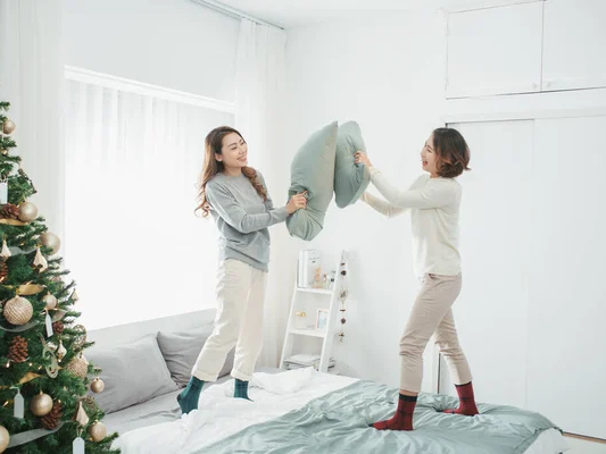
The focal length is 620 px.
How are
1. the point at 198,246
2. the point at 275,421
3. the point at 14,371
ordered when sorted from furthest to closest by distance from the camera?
the point at 198,246
the point at 275,421
the point at 14,371

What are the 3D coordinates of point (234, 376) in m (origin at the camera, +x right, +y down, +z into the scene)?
(-0.31, 0.68, 2.83)

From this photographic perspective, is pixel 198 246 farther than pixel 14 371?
Yes

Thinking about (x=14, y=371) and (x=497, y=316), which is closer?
(x=14, y=371)

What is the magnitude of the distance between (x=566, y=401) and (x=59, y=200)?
2929 millimetres

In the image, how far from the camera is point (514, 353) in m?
3.74

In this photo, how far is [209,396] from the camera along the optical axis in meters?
2.74

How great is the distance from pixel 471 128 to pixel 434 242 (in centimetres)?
145

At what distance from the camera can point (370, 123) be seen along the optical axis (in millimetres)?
4168

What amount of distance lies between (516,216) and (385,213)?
3.90ft

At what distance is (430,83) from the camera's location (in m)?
3.91

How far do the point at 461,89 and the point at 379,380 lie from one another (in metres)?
1.95

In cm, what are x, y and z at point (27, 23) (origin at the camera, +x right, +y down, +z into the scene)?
(-118, -88, 265)

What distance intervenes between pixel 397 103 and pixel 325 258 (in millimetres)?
1159

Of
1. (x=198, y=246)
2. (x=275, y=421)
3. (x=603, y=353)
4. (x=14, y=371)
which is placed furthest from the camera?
(x=198, y=246)

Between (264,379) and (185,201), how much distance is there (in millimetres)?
1452

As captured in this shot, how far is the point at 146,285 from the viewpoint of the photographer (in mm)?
3729

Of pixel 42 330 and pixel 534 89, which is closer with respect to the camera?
pixel 42 330

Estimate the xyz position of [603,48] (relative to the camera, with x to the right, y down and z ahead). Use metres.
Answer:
(1.63, -0.97, 3.39)

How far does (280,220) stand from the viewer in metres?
2.72

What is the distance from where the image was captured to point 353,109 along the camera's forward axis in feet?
13.9

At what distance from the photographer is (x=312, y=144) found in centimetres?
269

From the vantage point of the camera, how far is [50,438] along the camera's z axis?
1.47m
